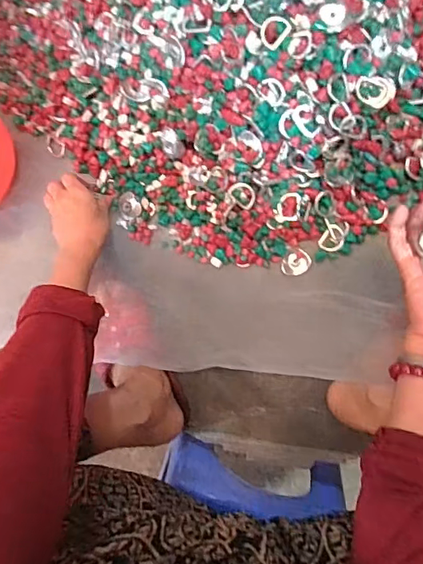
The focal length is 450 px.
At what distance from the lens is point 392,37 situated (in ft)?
1.672

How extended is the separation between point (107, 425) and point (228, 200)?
0.299 meters

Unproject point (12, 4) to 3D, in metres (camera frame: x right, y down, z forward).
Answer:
(-0.271, -0.380, 0.577)

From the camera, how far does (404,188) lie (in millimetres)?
563

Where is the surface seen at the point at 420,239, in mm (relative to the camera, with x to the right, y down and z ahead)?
(183, -39, 412)

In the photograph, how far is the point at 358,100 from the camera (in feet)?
1.721

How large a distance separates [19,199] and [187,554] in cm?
47.2

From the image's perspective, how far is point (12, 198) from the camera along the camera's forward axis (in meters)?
0.611

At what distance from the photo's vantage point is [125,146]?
0.562m

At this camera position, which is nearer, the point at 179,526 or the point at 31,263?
the point at 179,526

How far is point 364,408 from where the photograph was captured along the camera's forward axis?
51.4 cm

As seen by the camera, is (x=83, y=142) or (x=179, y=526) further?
(x=83, y=142)

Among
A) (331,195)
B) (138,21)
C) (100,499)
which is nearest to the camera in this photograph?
(100,499)

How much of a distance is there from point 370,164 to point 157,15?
0.306 metres

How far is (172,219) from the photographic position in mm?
593

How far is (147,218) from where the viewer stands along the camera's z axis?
595 millimetres

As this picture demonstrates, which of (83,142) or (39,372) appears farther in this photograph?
(83,142)

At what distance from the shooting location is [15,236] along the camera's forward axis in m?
0.607

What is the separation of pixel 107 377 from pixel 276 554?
27.2cm

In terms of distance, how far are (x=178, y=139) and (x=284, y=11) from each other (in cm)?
18.4

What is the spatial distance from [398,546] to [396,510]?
0.023 meters

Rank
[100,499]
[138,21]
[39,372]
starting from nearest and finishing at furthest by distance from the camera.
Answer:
[39,372]
[100,499]
[138,21]

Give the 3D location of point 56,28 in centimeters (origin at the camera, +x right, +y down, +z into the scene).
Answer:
(-19.8, -32.4, 54.5)
